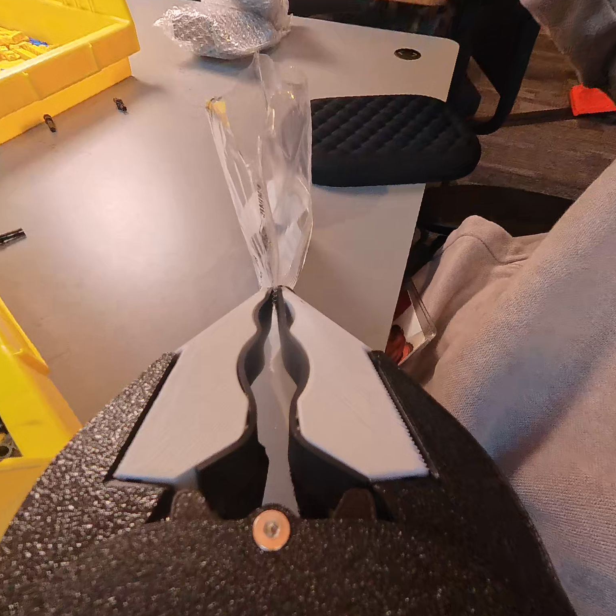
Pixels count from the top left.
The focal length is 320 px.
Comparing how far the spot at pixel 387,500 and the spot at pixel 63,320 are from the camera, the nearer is the spot at pixel 387,500.
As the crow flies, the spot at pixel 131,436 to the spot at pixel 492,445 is 137 mm.
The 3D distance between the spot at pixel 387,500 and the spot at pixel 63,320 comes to 227 mm.
